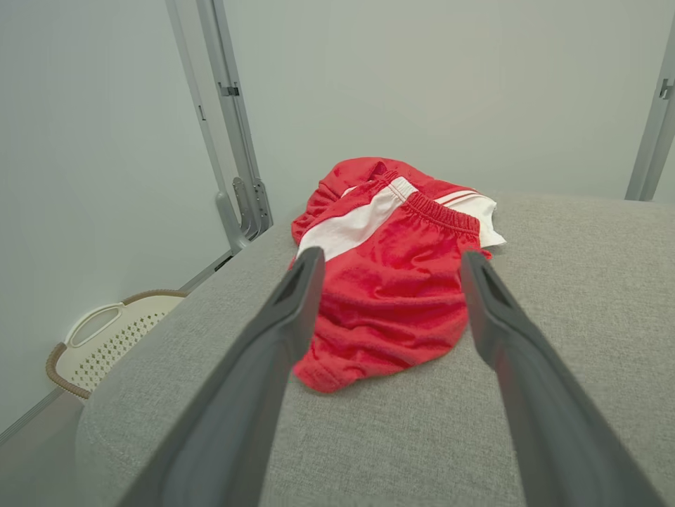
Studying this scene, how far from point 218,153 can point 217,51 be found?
241 millimetres

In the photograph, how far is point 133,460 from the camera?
0.247m

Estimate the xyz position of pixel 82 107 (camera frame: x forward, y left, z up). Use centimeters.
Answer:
(61.7, 43.2, 24.9)

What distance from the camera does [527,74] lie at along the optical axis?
2.069ft

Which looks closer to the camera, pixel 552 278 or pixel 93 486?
pixel 93 486

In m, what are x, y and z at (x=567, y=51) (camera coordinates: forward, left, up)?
(0.586, -0.436, 0.388)

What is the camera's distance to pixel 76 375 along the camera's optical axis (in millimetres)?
630

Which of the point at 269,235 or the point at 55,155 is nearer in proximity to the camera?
the point at 269,235

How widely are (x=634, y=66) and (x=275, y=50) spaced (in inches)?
29.55

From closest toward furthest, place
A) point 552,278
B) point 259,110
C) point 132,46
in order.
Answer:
point 552,278, point 132,46, point 259,110

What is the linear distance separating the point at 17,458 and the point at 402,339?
2.337 ft

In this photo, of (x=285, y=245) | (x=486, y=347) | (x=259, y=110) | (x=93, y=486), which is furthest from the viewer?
(x=259, y=110)

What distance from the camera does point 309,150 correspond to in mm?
904

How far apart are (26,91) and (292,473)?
667mm

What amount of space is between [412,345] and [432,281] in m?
0.050

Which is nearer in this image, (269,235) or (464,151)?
(269,235)

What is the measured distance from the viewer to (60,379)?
0.573 meters

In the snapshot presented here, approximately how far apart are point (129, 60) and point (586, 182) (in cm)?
95.3

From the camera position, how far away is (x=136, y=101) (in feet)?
2.290

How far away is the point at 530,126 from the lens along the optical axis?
0.675 meters

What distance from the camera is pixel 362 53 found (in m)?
0.734

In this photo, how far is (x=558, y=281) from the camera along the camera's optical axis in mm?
284

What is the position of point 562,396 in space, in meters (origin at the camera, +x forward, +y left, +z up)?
(0.056, -0.040, -0.025)
